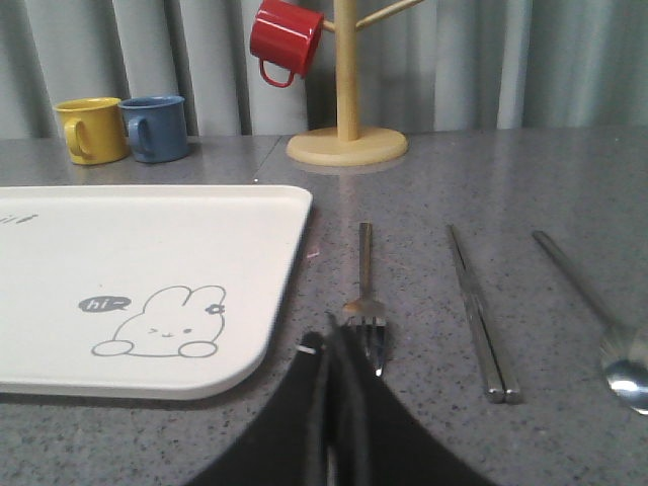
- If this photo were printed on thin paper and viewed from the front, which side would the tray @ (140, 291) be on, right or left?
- left
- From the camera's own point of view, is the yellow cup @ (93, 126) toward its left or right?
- left
